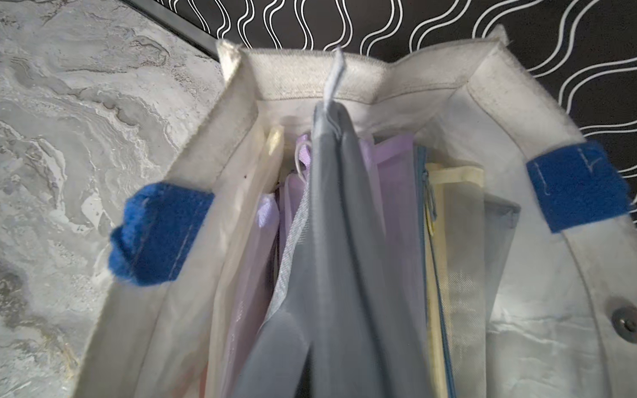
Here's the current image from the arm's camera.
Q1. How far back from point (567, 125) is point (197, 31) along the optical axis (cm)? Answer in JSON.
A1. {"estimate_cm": 26.8}

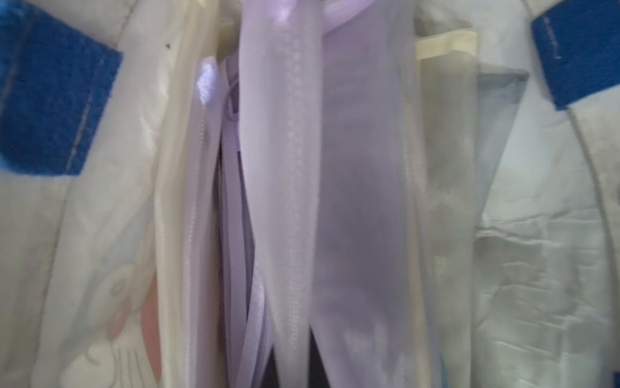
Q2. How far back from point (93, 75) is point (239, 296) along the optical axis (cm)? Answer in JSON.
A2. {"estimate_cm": 4.7}

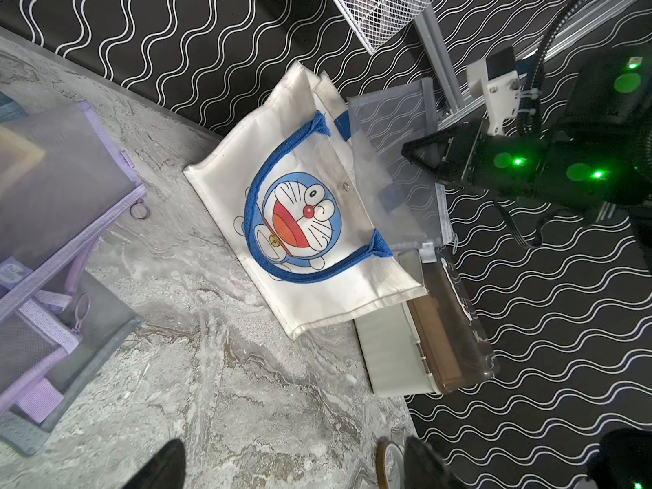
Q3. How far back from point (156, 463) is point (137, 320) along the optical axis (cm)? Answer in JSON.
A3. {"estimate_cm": 19.6}

